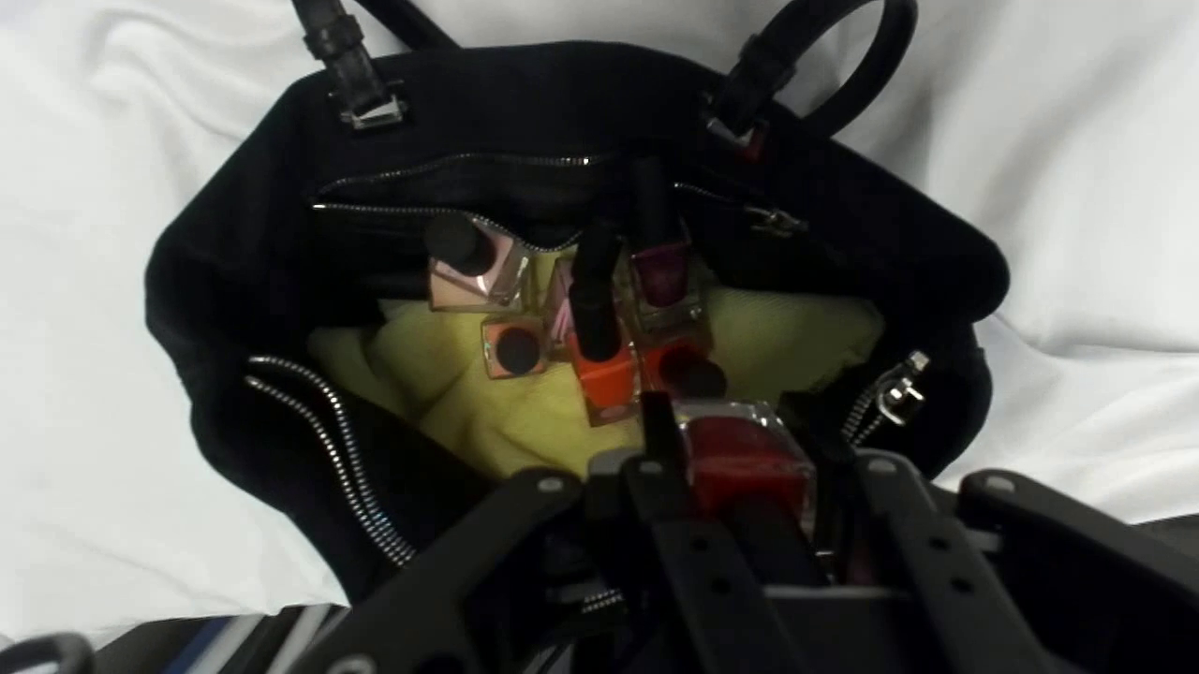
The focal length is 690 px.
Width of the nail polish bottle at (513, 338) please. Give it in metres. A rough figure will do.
0.03 metres
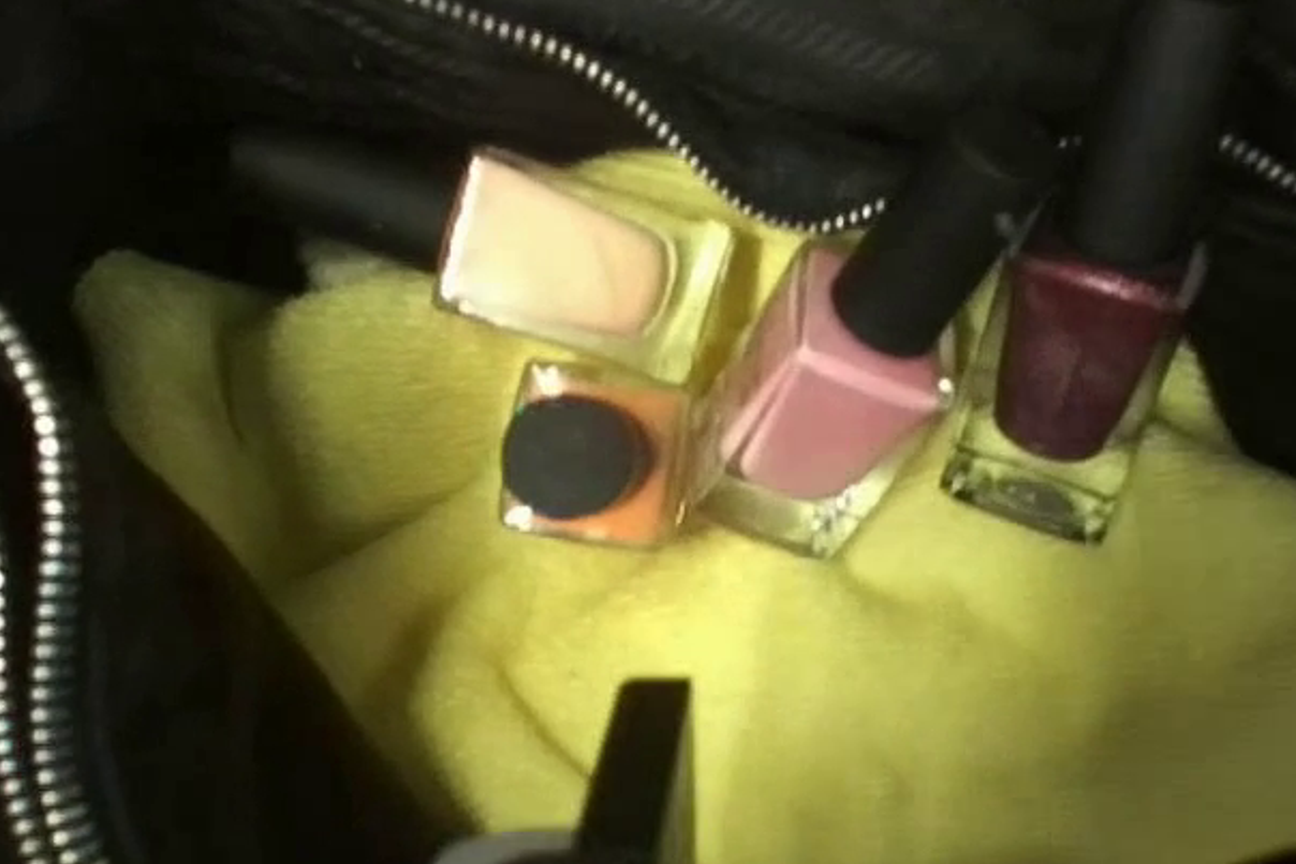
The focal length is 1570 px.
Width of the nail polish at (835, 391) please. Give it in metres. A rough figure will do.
0.03 metres
